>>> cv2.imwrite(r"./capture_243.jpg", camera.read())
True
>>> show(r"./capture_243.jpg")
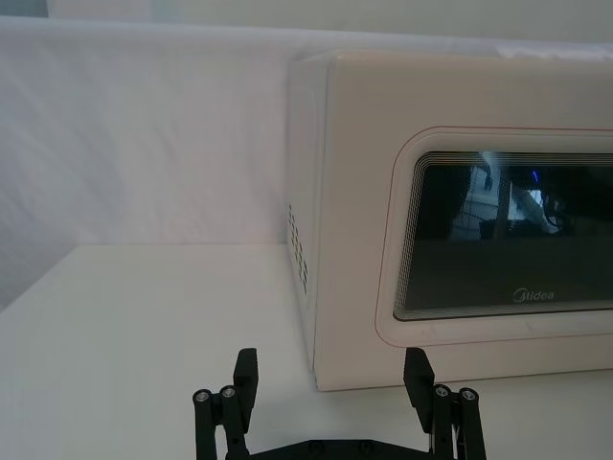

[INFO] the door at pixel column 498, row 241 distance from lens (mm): 261
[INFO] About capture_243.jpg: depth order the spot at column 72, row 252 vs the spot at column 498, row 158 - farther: spot at column 72, row 252
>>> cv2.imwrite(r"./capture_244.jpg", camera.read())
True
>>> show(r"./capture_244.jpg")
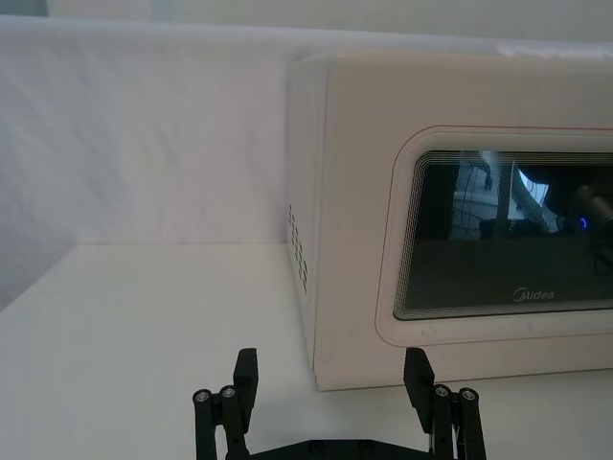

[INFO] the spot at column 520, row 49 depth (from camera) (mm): 501
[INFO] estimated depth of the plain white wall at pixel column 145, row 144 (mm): 496
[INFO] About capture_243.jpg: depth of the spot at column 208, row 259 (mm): 514
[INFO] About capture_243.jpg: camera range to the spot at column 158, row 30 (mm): 447
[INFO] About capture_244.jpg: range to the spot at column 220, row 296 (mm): 435
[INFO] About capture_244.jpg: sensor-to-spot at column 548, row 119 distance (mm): 222
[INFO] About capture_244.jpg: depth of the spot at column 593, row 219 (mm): 266
